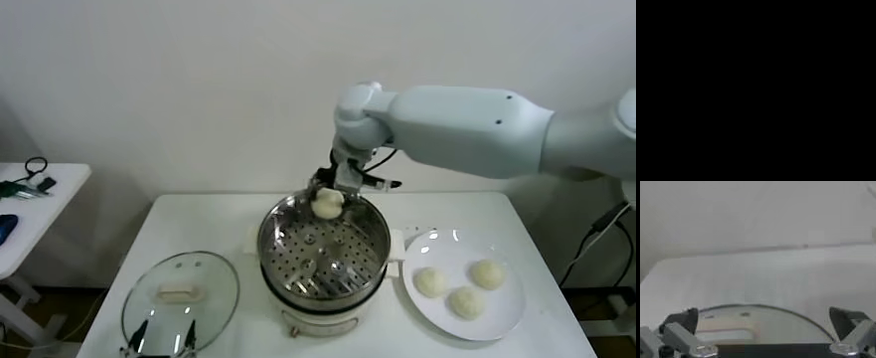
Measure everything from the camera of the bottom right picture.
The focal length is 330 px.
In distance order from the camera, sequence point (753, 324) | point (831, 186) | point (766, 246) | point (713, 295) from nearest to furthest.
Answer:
point (753, 324), point (713, 295), point (831, 186), point (766, 246)

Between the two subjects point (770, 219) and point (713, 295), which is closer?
point (713, 295)

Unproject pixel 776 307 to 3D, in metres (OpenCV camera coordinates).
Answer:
(0.028, 0.057, 0.506)

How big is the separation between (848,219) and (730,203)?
25.8 centimetres

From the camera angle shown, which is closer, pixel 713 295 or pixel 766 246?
pixel 713 295

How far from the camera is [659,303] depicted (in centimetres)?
56.5

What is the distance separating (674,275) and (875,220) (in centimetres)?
43.9

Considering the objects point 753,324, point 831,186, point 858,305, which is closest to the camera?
point 753,324

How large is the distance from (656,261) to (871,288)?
0.479 meters

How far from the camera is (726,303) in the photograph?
547mm

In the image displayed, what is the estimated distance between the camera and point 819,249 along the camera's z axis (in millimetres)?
718

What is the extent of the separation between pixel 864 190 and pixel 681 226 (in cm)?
40.3

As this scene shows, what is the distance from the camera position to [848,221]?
0.705 m

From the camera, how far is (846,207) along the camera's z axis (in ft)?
2.272

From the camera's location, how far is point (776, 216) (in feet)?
2.317

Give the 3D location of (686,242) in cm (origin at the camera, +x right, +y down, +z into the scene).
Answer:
(-16.4, -6.3, 73.9)

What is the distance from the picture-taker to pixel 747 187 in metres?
0.681

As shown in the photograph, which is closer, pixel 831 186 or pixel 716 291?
pixel 716 291

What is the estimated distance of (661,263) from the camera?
2.360ft

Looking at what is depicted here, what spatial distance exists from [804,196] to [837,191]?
0.226ft

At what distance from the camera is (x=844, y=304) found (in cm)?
51.4

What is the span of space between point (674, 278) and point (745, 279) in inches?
5.60

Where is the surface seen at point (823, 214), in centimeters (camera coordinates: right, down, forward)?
(14.1, -11.9, 70.1)
